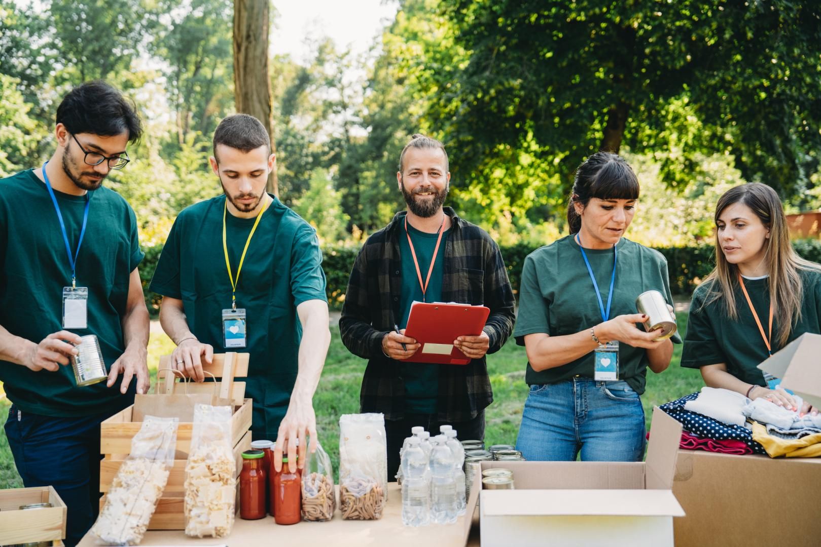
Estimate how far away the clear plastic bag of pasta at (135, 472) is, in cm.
195.7
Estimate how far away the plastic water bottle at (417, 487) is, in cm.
207.6
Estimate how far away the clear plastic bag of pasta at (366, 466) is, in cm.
213.1
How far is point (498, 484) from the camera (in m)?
1.940
